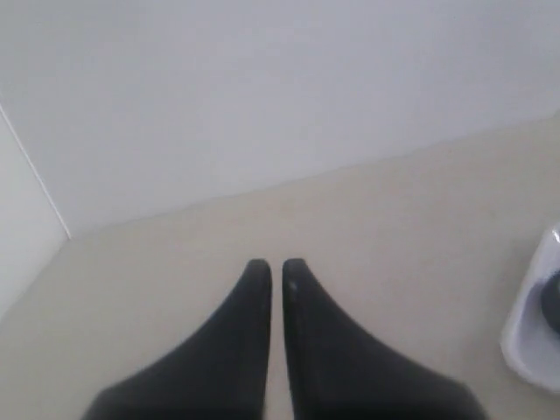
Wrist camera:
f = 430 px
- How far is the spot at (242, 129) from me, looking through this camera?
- about 657mm
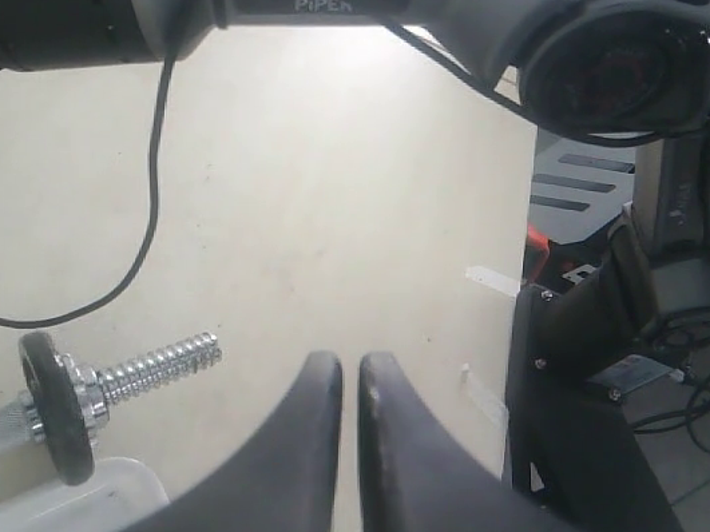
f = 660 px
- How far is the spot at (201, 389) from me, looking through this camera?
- about 476mm
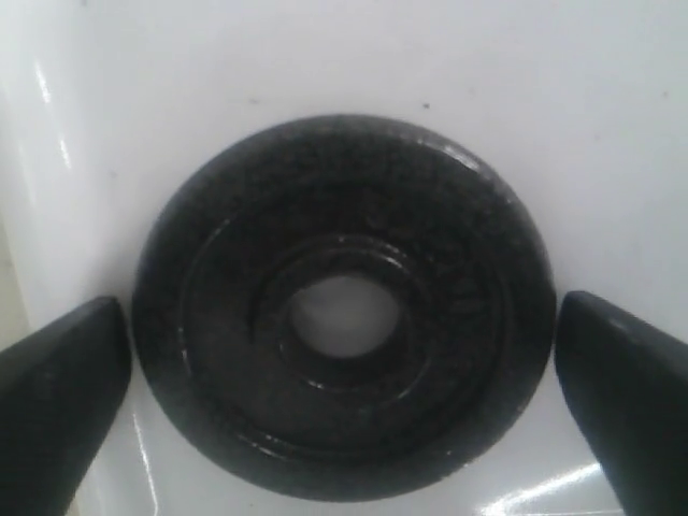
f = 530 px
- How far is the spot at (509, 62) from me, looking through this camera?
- about 116mm
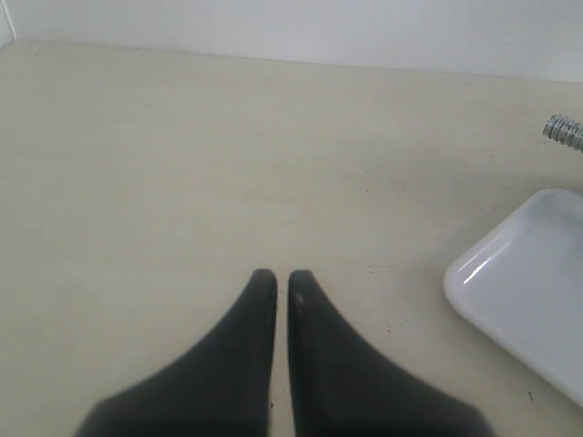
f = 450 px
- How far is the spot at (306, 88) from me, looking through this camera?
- about 577mm
